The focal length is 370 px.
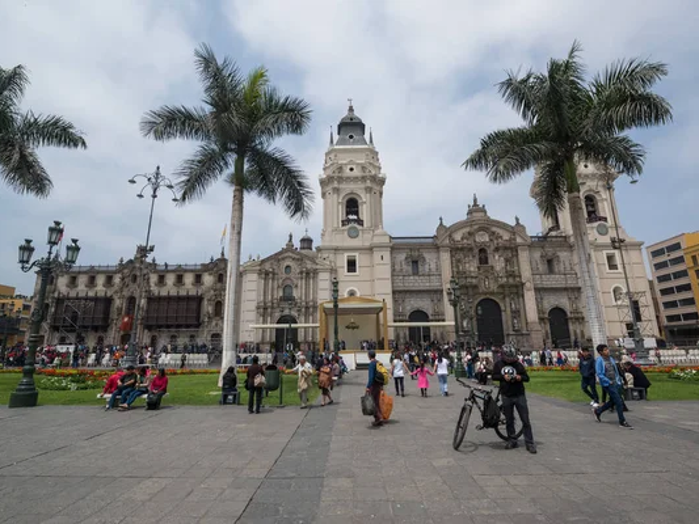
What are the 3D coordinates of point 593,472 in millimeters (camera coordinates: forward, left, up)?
(4633, -3008, -2598)

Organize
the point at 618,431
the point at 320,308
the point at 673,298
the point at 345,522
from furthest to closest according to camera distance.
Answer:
the point at 673,298 > the point at 320,308 > the point at 618,431 > the point at 345,522

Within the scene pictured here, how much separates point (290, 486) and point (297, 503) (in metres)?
0.52

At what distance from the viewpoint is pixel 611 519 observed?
337cm

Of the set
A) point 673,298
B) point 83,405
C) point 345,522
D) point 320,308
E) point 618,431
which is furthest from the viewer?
point 673,298

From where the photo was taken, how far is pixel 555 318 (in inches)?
1406

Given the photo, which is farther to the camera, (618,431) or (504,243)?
(504,243)

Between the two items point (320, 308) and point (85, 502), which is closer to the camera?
point (85, 502)

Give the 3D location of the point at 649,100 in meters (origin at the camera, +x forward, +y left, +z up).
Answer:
(13.21, -10.55, 5.69)

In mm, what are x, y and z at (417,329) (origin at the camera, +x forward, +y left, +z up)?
(34377, -6248, -6206)

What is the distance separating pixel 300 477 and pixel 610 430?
5919mm

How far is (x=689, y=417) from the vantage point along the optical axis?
7.95 metres

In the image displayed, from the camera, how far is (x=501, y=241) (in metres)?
37.2

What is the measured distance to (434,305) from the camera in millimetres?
35701

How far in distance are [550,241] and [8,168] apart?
40.8 m

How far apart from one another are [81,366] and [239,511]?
32.2 m

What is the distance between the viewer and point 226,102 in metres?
13.5

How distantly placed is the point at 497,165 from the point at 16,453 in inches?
620

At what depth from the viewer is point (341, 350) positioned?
27105 millimetres

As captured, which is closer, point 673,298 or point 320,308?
point 320,308

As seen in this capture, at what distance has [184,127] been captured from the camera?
14.0 meters

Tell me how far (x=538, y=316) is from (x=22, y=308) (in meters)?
80.7

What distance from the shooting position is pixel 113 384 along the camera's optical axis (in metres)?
10.7
